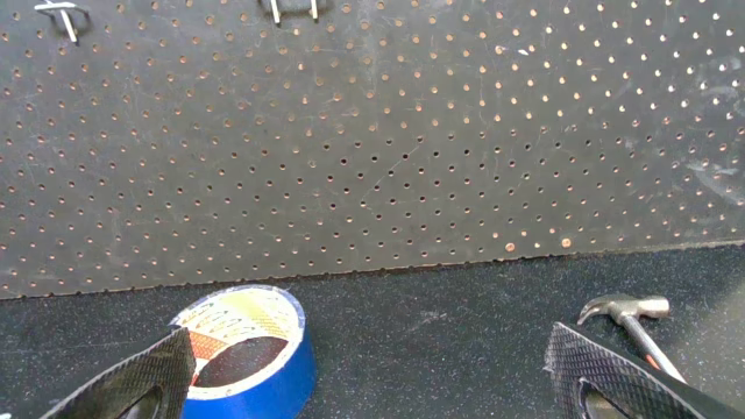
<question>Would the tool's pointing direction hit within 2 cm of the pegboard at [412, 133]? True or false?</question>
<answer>false</answer>
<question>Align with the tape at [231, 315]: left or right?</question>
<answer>left</answer>
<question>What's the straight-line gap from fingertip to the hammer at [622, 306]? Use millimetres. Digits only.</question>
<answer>258</answer>
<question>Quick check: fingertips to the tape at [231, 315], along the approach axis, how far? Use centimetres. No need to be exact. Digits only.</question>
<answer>13</answer>
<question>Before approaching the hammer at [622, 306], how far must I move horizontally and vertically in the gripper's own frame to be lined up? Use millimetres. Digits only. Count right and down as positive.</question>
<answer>[181, 117]</answer>
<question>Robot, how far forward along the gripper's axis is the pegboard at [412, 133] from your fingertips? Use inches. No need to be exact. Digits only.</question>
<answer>9</answer>
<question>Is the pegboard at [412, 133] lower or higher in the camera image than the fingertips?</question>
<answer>higher</answer>
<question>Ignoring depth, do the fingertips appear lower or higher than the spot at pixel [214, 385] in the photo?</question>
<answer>higher</answer>
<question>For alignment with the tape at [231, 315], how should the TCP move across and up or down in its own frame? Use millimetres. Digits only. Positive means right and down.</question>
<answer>[-102, 119]</answer>
